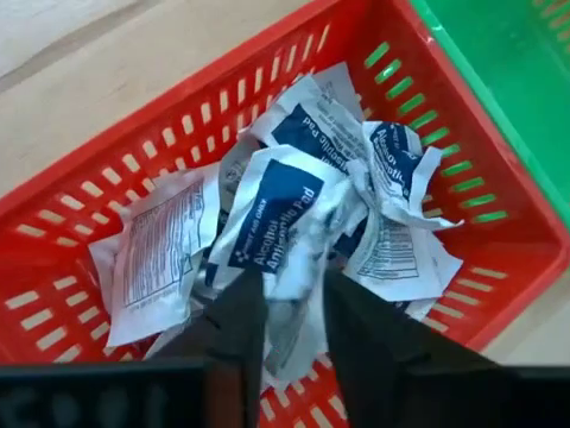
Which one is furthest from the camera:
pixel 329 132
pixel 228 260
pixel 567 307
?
pixel 567 307

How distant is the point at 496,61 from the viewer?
0.640 feet

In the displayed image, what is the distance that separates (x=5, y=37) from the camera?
149 mm

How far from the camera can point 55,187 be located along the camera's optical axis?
9.9cm

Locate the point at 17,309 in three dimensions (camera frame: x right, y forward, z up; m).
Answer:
(-0.075, 0.102, -0.027)

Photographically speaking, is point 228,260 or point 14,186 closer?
point 228,260

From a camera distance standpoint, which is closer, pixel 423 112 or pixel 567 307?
pixel 423 112

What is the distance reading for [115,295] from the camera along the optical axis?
13.0 centimetres

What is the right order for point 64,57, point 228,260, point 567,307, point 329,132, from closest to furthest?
point 228,260 → point 329,132 → point 64,57 → point 567,307

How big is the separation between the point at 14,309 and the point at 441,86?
14.4 cm

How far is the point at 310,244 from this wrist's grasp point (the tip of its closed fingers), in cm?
1.2

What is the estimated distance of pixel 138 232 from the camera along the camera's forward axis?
0.435ft

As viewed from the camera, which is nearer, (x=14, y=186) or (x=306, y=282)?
(x=306, y=282)

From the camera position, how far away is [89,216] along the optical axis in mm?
126

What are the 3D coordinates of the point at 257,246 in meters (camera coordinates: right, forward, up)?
(-0.008, 0.110, -0.009)

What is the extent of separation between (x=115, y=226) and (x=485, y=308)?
0.431ft

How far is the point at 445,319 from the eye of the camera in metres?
0.129

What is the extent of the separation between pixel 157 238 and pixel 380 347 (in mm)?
83

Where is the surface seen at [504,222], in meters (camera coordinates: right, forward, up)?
(0.076, 0.138, -0.003)

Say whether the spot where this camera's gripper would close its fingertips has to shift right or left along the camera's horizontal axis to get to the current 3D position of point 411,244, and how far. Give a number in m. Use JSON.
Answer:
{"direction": "right", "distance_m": 0.037}

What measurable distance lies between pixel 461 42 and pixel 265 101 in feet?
0.370

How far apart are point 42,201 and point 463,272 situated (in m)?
0.141

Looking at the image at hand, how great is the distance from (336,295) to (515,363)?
0.146 metres

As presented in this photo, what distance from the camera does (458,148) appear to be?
13.5 centimetres

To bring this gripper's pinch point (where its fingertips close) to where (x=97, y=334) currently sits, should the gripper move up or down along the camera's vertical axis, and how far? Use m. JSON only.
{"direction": "down", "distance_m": 0.022}

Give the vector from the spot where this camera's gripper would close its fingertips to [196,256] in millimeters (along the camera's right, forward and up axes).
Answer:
(-31, 5, 7)

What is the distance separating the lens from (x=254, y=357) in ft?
0.211
